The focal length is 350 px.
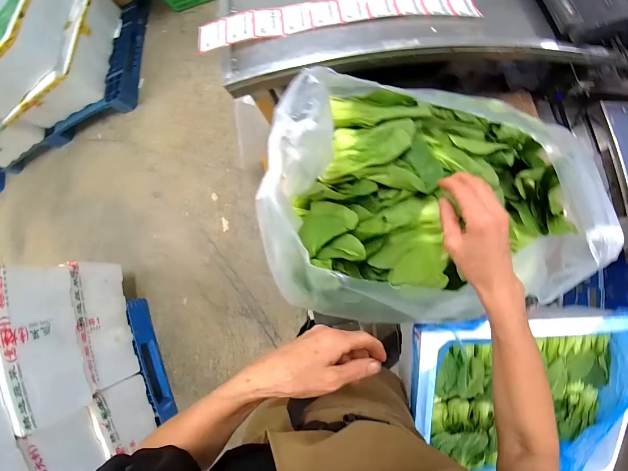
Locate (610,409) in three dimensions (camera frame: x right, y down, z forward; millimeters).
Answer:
(774, 437, 580)

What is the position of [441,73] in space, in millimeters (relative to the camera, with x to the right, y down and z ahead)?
(435, -600, 1105)

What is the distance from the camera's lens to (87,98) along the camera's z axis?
134.6cm

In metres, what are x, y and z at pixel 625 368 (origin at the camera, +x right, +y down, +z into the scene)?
(0.778, 0.310, 0.566)

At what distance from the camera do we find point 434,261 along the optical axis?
44.9cm

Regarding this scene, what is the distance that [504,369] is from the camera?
31.3 cm

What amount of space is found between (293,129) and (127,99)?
1.547m

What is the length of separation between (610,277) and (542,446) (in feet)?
4.431

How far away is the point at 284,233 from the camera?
1.250ft

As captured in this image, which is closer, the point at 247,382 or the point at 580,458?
the point at 247,382

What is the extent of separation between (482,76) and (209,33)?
3.081 ft

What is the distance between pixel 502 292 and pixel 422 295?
0.123 metres

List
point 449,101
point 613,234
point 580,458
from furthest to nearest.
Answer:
point 580,458
point 449,101
point 613,234

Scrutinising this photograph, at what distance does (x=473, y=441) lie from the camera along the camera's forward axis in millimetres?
665

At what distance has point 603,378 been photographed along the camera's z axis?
0.631 meters

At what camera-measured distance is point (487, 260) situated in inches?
12.14

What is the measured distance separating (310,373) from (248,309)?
111.6cm

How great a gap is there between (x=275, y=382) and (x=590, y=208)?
39.0cm

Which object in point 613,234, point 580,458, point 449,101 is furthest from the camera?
point 580,458

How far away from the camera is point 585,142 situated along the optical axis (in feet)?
2.490

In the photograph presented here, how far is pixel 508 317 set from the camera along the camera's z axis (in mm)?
304

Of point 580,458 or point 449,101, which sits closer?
point 449,101

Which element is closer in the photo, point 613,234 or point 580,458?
point 613,234
